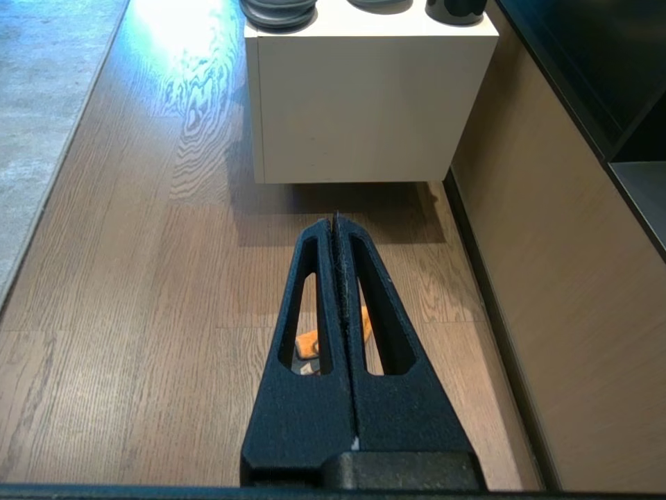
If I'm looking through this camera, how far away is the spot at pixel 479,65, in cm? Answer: Its depth is about 72.5 cm.
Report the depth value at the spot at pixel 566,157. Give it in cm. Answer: The camera is 63.6 cm from the spot at pixel 566,157.
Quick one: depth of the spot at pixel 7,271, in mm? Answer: 812 mm or so.
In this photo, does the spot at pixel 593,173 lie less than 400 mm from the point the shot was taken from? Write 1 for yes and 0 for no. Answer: 0
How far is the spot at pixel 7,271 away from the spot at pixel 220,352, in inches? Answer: approx 18.1 in
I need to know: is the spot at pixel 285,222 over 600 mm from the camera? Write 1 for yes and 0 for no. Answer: 1
